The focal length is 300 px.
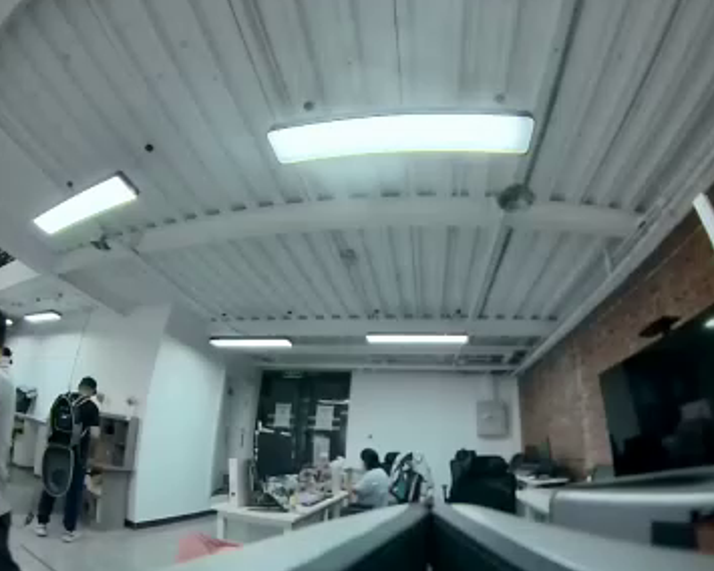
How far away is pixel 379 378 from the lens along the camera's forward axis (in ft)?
15.226

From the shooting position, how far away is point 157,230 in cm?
268.4

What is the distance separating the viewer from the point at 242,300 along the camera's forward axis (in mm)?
3874

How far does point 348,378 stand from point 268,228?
3110 millimetres

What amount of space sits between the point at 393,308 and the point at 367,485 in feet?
6.940

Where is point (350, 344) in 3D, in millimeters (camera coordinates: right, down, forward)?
(-101, 881, 4525)

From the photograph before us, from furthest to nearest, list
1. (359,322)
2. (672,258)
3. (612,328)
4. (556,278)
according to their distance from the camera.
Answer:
(359,322) > (556,278) > (612,328) > (672,258)

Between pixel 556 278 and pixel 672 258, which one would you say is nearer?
pixel 672 258

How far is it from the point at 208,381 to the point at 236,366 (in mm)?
685

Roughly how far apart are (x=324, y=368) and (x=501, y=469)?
11.043 ft

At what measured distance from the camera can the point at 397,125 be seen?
52.92 inches

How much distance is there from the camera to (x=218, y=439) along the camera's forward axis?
4.127m

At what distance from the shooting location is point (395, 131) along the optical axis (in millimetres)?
1370

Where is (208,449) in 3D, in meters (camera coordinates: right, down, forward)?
(-2.214, 2.197, 3.794)

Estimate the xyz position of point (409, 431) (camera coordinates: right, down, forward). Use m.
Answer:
(0.744, 2.168, 4.114)

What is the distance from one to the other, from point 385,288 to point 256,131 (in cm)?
204.3

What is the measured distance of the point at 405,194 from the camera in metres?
2.202

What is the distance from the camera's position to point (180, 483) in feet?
10.375

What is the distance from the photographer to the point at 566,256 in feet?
8.216

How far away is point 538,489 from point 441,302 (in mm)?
2331

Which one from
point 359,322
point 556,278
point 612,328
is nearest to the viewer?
point 612,328

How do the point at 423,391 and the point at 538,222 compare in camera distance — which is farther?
the point at 423,391

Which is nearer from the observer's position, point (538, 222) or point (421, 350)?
point (538, 222)
